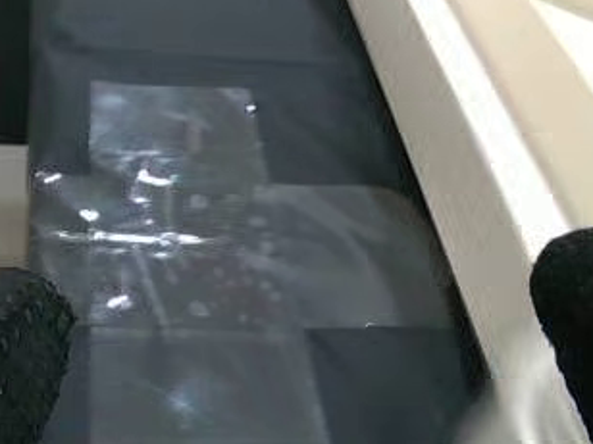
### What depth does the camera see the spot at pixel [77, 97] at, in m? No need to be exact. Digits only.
0.30

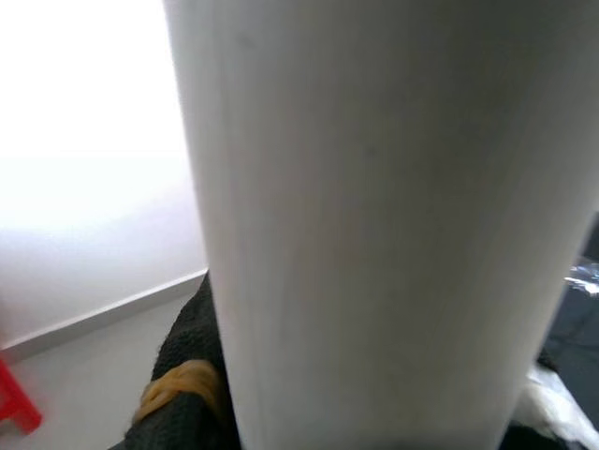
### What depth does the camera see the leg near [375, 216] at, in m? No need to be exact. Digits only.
0.06

